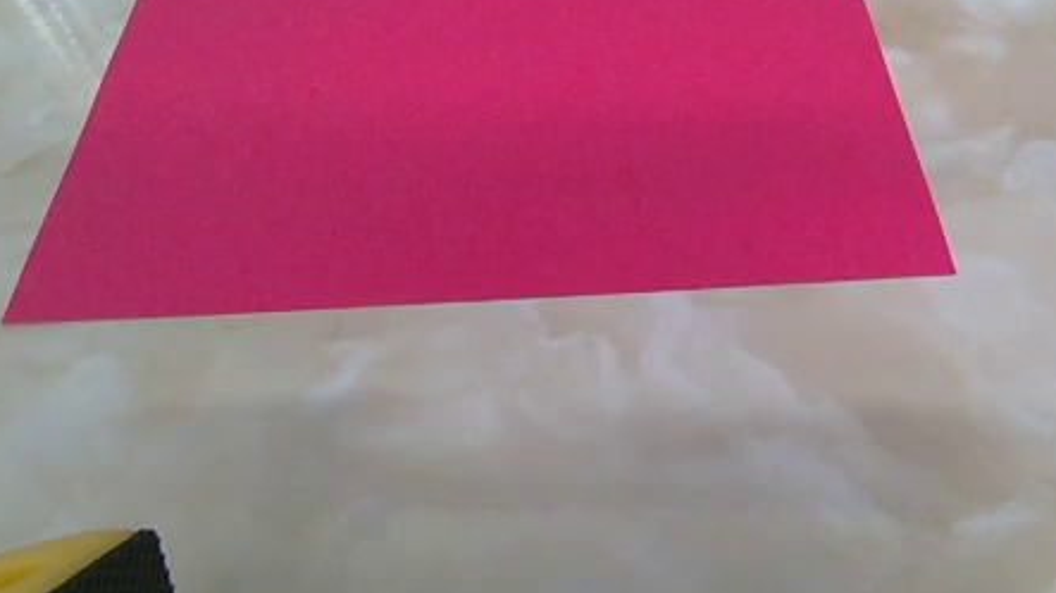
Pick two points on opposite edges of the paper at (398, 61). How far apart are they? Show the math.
Actual size ≈ 19.0 cm
Edges: (105, 77), (874, 36)
Apparent size = √((874 - 105)² + (77 - 36)²) = 770 px
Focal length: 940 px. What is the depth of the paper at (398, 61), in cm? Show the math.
Depth = focal length × actual size / apparent size = 940 × 19.0 / 770 = 23.2 cm
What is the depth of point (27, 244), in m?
0.197
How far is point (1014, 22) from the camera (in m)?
0.234
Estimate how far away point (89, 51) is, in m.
0.236
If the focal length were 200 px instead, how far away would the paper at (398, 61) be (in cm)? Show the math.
Depth = focal length × actual size / apparent size = 200 × 19.0 / 770 = 4.9 cm
